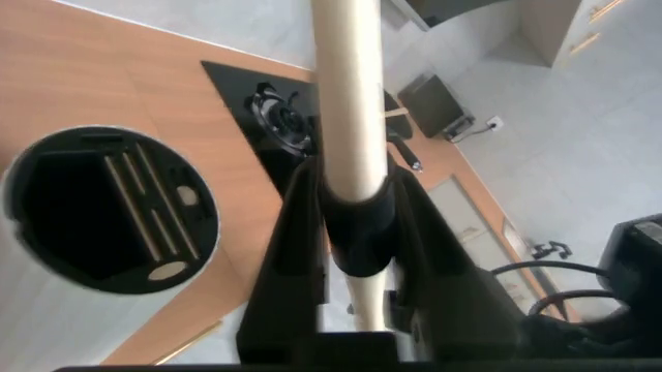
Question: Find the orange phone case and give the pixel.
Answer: I can't tell, because I don't see any orange phone case.

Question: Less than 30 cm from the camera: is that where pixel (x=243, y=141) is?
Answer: No.

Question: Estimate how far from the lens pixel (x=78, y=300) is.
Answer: Depth: 19.1 cm.

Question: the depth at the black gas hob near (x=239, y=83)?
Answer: Looks like 78.3 cm.

